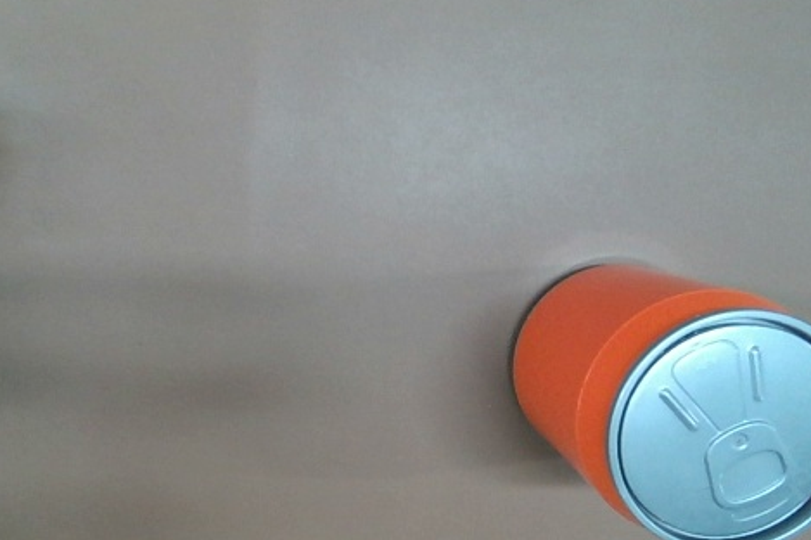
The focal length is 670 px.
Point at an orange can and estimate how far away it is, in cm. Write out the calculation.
Location: (708, 411)
Endpoints: (621, 513), (749, 293)
Span in the image = √((749 − 621)² + (513 − 293)²) = 255 px
Real span ≈ 16.5 cm
Depth = focal length × real span / span in the image = 670 × 16.5 / 255 = 43.4 cm
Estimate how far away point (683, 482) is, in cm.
43.6
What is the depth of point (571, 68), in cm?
57.6
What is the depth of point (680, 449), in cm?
43.2
